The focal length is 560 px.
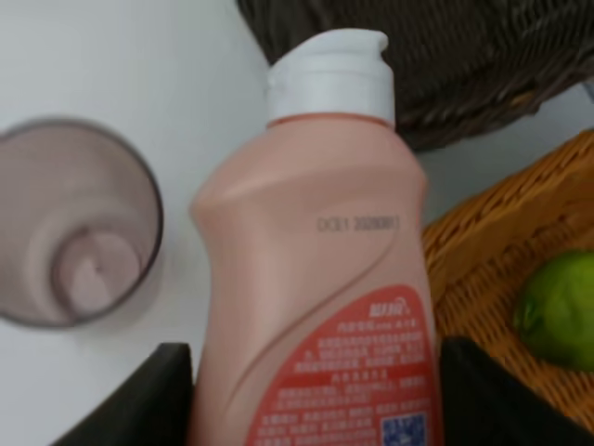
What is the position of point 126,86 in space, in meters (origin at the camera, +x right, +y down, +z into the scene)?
(-0.094, -0.078, 0.314)

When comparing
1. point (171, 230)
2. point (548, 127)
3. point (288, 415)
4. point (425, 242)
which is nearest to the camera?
point (288, 415)

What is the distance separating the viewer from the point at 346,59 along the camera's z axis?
106 mm

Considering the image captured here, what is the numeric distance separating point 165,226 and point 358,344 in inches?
8.78

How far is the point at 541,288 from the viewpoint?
0.904 ft

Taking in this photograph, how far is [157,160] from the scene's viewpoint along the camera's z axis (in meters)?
0.309

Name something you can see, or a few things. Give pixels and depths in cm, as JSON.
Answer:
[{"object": "bottle", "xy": [316, 280], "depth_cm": 9.7}, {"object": "lime", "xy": [557, 311], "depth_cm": 27.0}]

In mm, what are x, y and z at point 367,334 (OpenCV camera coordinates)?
(12, 19, 97)

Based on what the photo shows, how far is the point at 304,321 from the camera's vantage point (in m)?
0.095

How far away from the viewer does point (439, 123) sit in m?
0.238

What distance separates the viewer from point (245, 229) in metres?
0.100

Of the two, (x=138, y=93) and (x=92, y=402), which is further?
(x=138, y=93)

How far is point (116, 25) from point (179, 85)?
49mm

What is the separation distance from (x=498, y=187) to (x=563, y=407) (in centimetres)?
13.6

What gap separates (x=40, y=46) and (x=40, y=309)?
0.484 feet

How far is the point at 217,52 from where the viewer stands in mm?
330

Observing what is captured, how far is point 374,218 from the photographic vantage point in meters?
0.102

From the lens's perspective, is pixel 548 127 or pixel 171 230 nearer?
pixel 171 230
